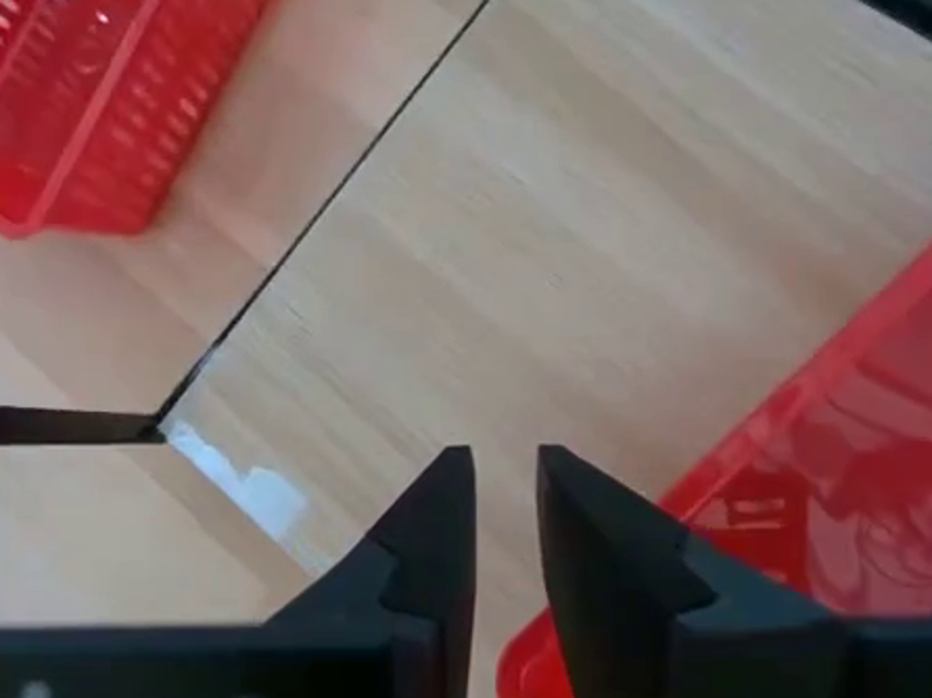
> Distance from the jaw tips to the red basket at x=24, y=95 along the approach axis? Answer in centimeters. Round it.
17 centimeters
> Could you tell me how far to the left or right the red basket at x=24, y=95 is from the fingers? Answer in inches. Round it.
left: 7 inches
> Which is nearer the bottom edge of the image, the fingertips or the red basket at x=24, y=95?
the fingertips
